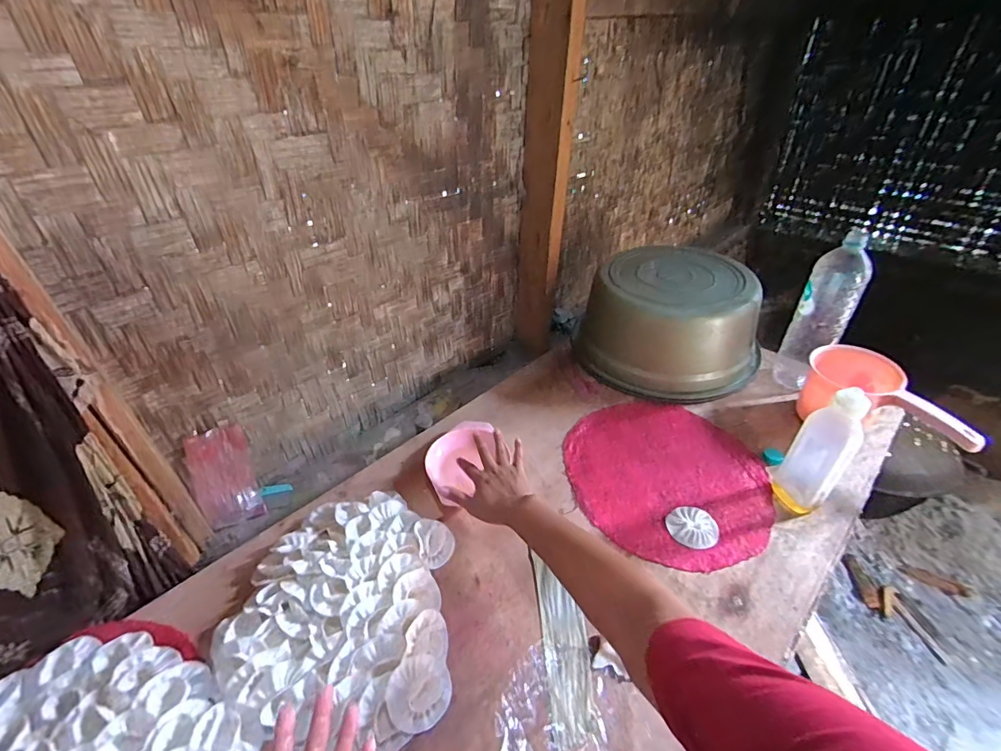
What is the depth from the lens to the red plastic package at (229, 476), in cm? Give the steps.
Opposite edges: (209, 430), (235, 524)
True size across the view: about 17.2 cm
Apparent size = sqrt((235 - 209)^2 + (524 - 430)^2) = 98 px
Focal length: about 450 px
Distance = focal length * true size / apparent size = 450 * 17.2 / 98 = 79.0 cm
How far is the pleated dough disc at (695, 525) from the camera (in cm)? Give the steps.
Opposite edges: (665, 528), (719, 528)
True size across the view: about 8.3 cm
Apparent size = 719 - 665 = 54 px
Distance = focal length * true size / apparent size = 450 * 8.3 / 54 = 69.2 cm
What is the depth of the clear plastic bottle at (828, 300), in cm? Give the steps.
Opposite edges: (864, 230), (785, 389)
True size across the view: about 34.1 cm
Apparent size = sqrt((864 - 785)^2 + (389 - 230)^2) = 178 px
Distance = focal length * true size / apparent size = 450 * 34.1 / 178 = 86.2 cm
